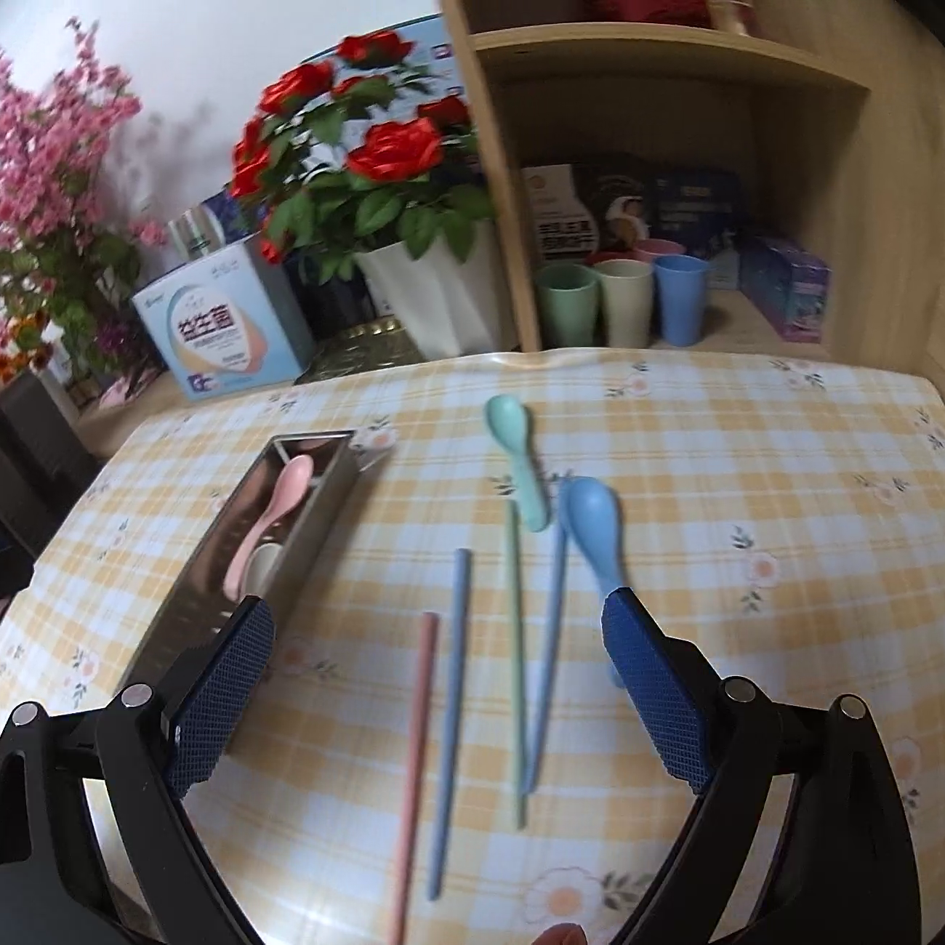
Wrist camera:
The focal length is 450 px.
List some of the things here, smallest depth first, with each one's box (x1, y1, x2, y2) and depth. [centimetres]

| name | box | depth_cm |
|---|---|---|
| blue chopstick | [526, 517, 567, 795] | 26.5 |
| pink chopstick | [388, 612, 439, 945] | 27.8 |
| blue spoon | [558, 477, 628, 602] | 29.2 |
| blue chopstick | [427, 549, 472, 901] | 30.7 |
| metal tray | [123, 430, 360, 686] | 31.5 |
| green spoon | [484, 395, 549, 533] | 39.0 |
| purple box | [740, 233, 831, 342] | 39.4 |
| pink spoon | [223, 455, 314, 603] | 39.7 |
| blue cup | [654, 255, 710, 347] | 41.7 |
| green cup | [536, 262, 600, 347] | 42.5 |
| beige cup | [594, 260, 655, 348] | 42.7 |
| white flower pot | [355, 222, 517, 360] | 45.5 |

